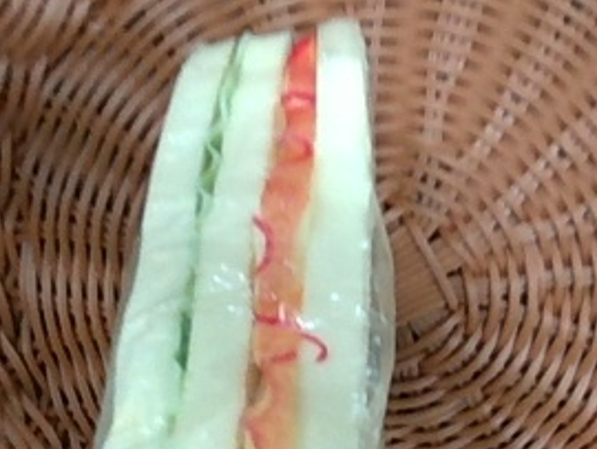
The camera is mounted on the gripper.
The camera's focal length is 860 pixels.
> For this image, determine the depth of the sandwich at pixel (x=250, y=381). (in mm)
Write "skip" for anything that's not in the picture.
165 millimeters
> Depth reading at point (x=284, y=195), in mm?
184 millimeters
